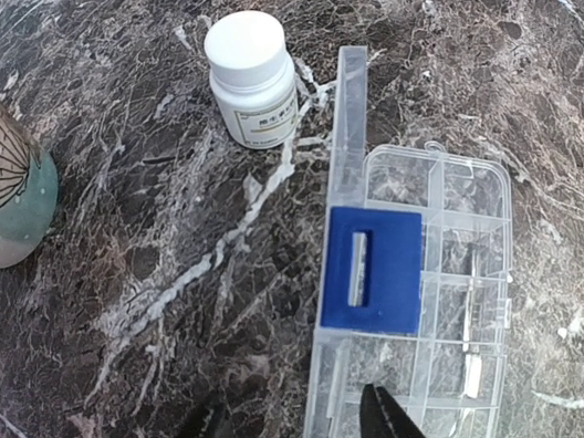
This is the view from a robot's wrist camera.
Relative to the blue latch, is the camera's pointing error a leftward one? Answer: yes
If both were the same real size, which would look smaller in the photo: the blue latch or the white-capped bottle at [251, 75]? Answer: the white-capped bottle
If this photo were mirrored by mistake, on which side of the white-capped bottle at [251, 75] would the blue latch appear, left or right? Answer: left
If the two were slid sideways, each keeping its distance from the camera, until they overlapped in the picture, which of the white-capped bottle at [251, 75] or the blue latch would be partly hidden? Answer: the white-capped bottle
